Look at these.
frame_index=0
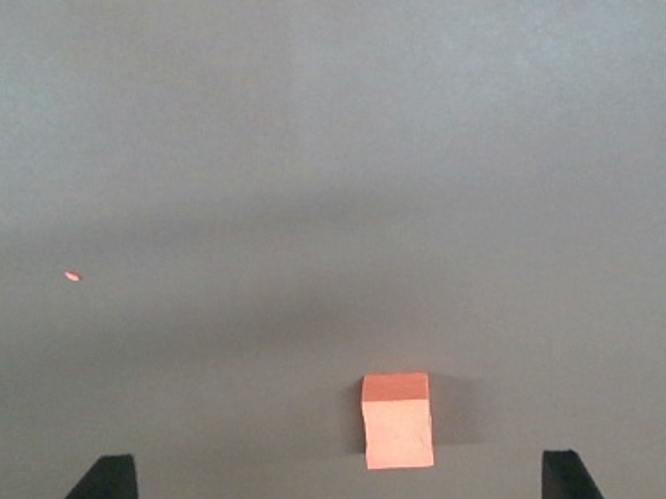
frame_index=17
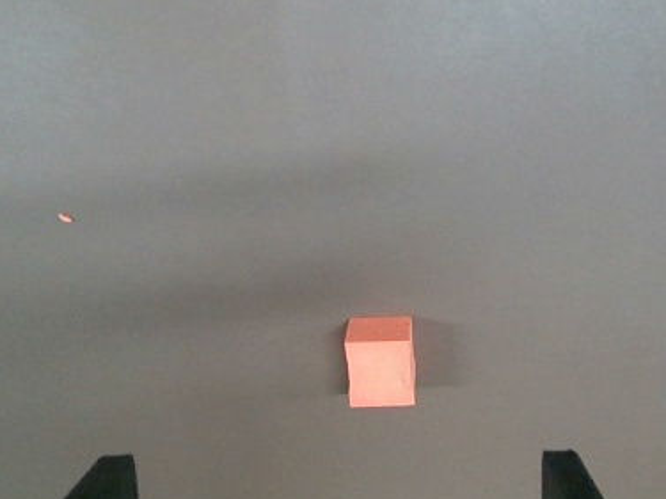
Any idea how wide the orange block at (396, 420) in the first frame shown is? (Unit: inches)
Approximately 2.4 inches
